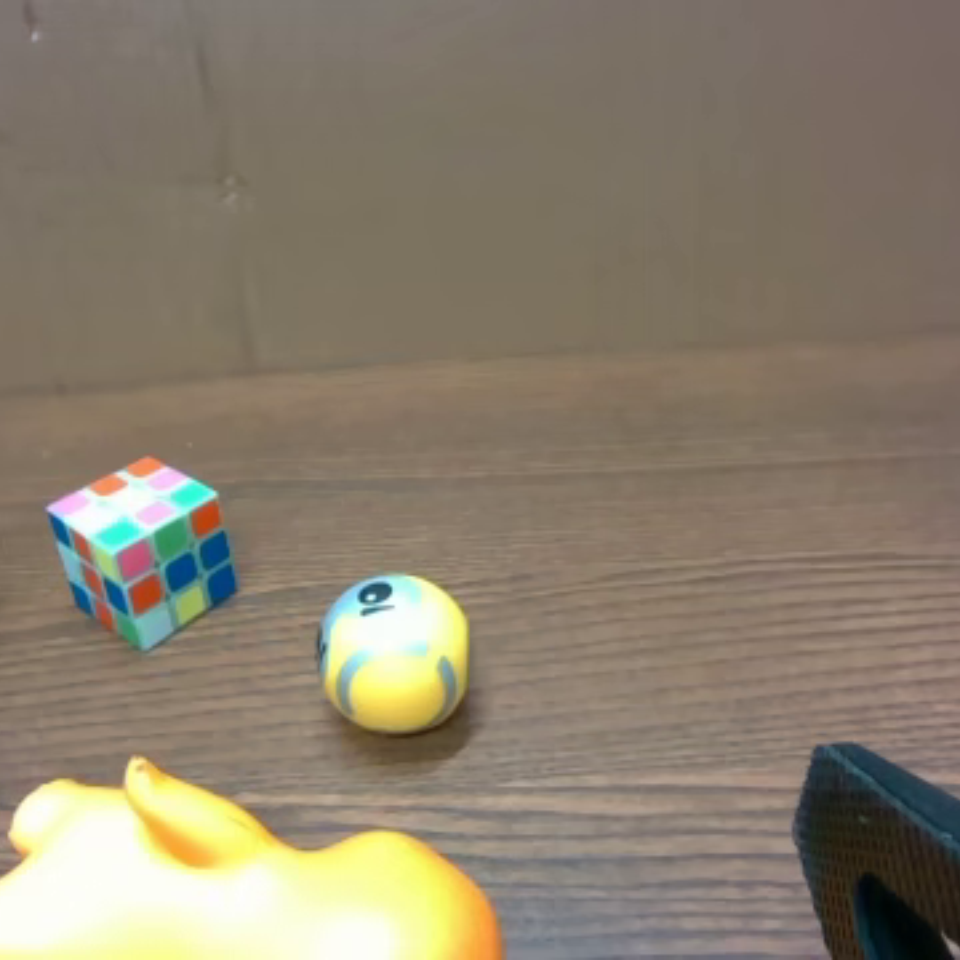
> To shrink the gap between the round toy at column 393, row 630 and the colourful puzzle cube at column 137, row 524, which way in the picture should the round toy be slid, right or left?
left
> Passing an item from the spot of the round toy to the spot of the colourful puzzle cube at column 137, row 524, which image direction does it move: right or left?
left
